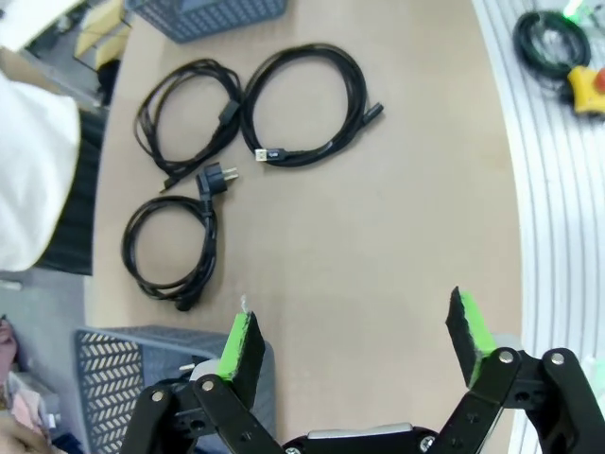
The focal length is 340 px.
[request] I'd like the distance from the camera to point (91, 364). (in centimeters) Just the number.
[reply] 34.5
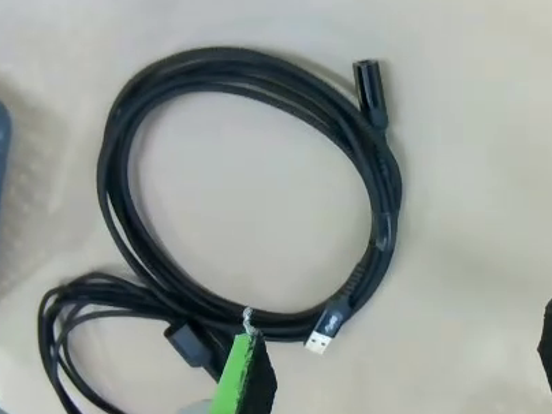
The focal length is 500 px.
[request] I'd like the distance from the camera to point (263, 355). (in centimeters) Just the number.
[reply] 13.9
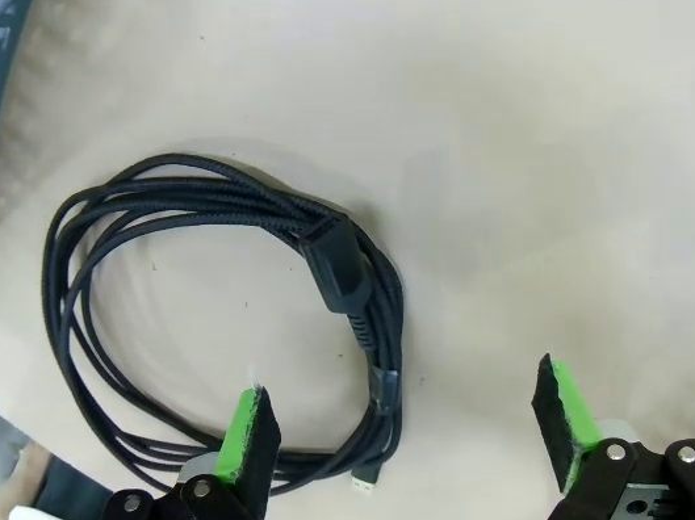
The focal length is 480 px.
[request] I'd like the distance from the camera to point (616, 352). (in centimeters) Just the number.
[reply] 18.5
